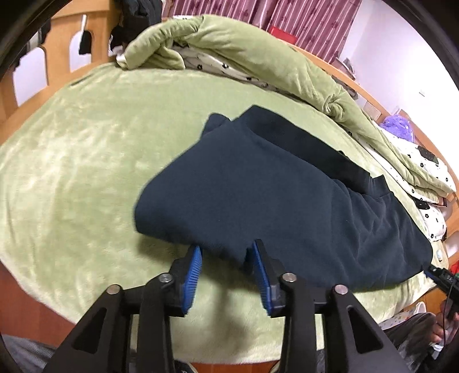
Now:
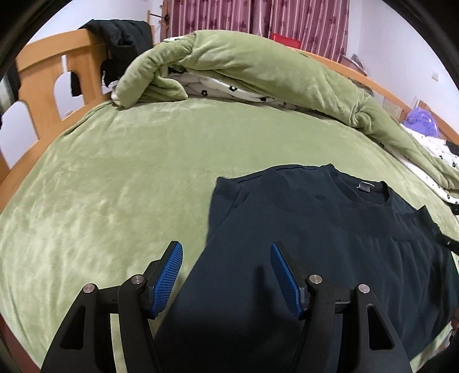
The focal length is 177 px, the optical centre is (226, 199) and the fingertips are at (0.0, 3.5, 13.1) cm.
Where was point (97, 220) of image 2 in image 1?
[111, 135]
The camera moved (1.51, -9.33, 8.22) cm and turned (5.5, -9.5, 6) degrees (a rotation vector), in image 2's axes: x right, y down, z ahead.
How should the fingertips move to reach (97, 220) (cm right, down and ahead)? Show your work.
Same point in image 1: (111, 135)
Lens distortion: too large to triangulate
Depth by eye ≈ 19.1 cm
Right of the camera ≈ -17.5 cm
Down from the camera ≈ 2.8 cm
Offset = (right, down, depth) - fingertips = (-17.5, 2.8, 19.1) - (0.0, 3.5, 13.1) = (-17.5, -0.7, 6.0) cm
Would closing now pinch that exact spot? no
